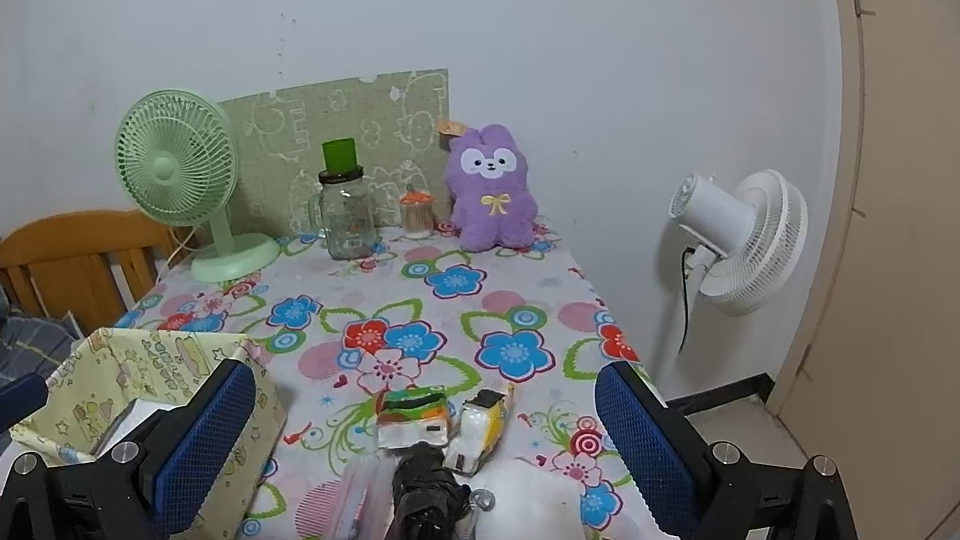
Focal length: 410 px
<question>In the real world, how wide is the purple plush rabbit? No need to be exact.</question>
<answer>Approx. 12 cm</answer>
<question>Is the green desk fan @ (177, 155) or the wooden headboard the nearer one?</question>
<answer>The green desk fan</answer>
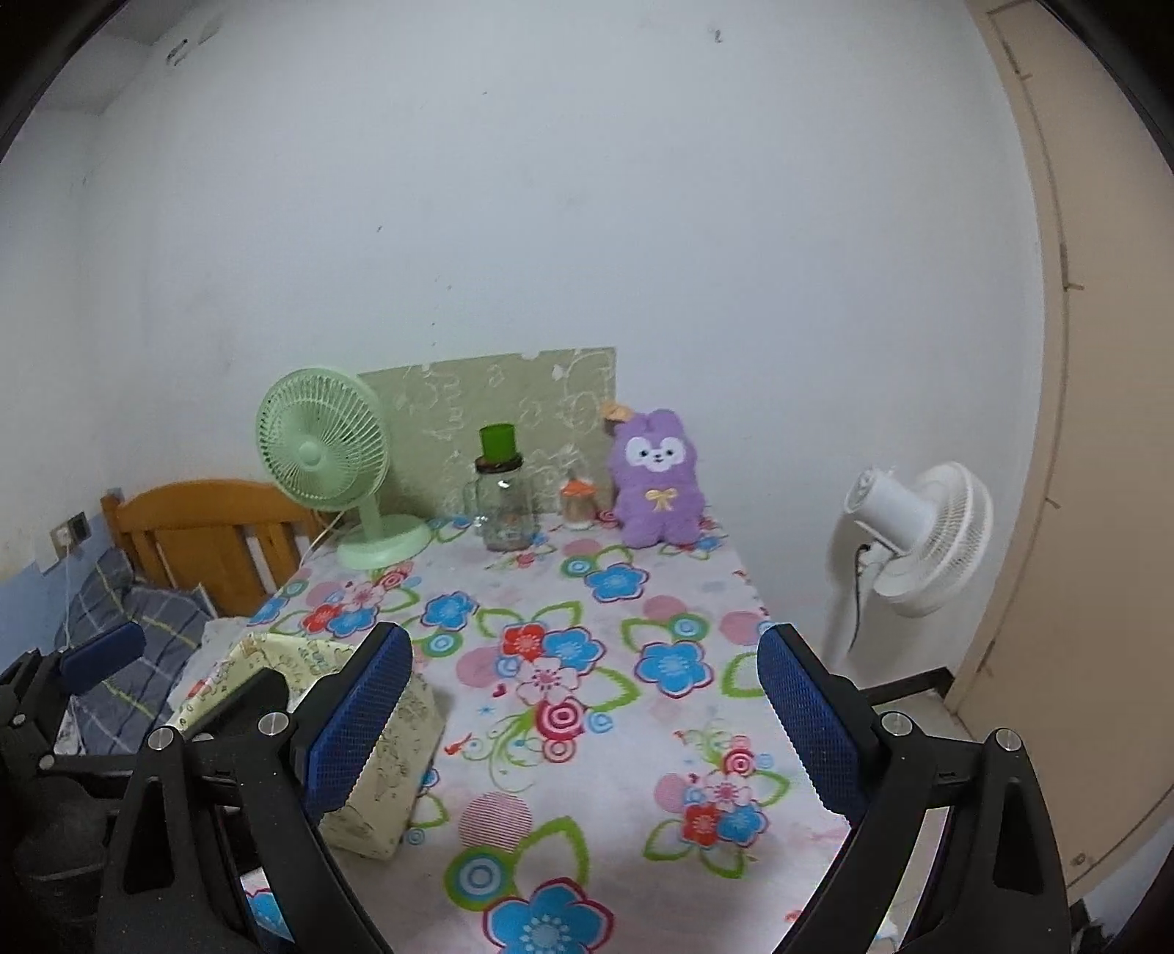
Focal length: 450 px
<question>In the real world, how wide is the purple plush bunny? No need to be exact.</question>
<answer>Approx. 12 cm</answer>
<question>Is the purple plush bunny or the green desk fan @ (323, 442) the nearer one?</question>
<answer>The green desk fan</answer>
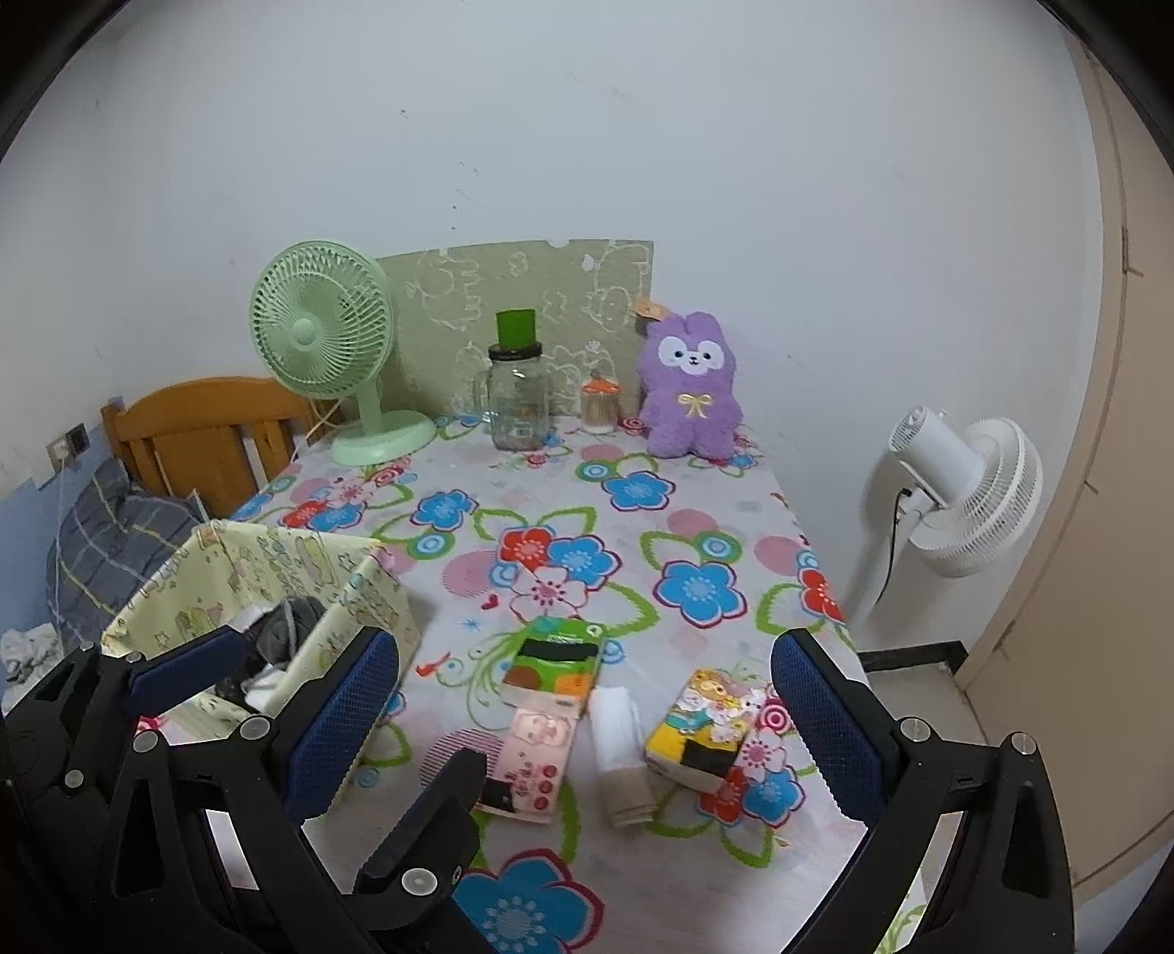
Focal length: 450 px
<question>Is the box @ (552, 671) or the white fan the nearer one?</question>
<answer>The box</answer>
